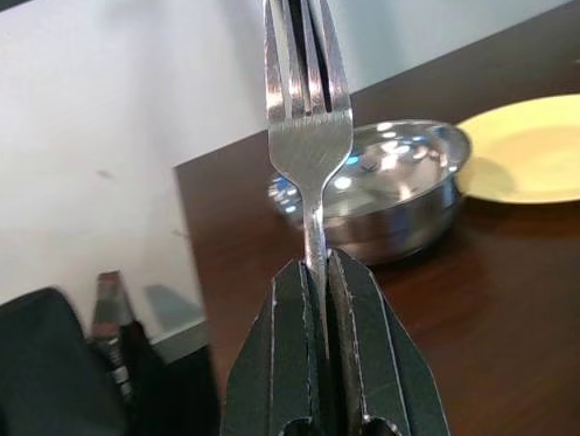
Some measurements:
> Give me the range from the camera to the plate.
0.432 m.
> depth of point x=427, y=372
0.076 m.
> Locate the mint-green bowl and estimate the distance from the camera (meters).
I can't answer that: there isn't a mint-green bowl in the photo.
> Tell me if the bowl seen at x=391, y=179 is farther away than point x=217, y=75. (yes/no)
No.
